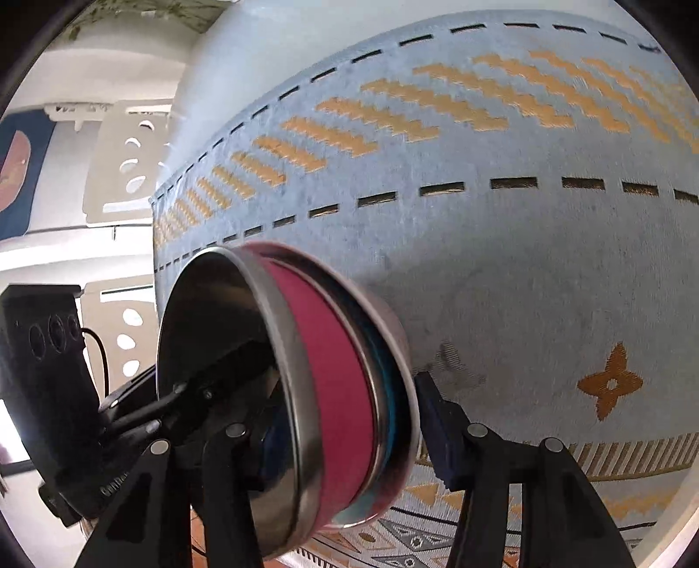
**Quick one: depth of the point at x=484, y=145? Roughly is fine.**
Approximately 12 centimetres.

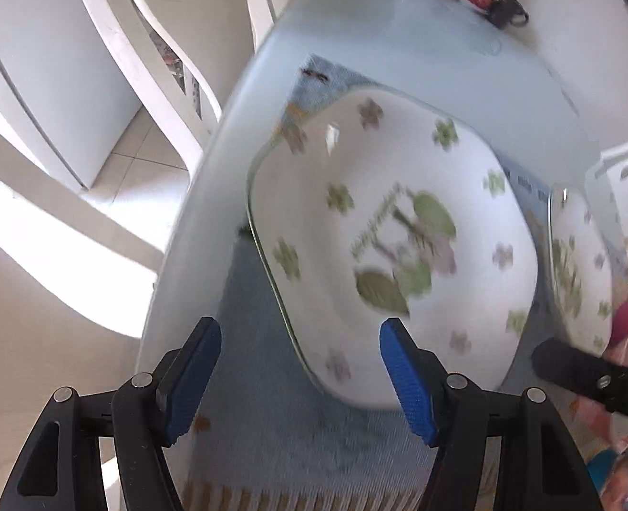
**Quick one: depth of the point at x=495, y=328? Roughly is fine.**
Approximately 16 centimetres.

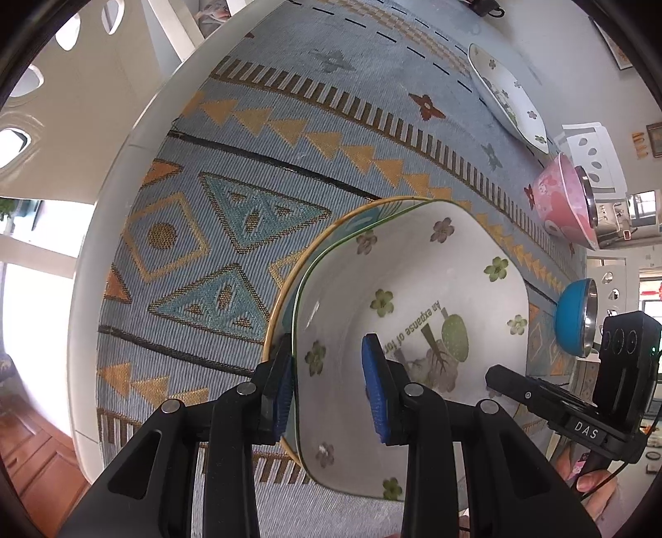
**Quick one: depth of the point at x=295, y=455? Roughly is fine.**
Approximately 12 centimetres.

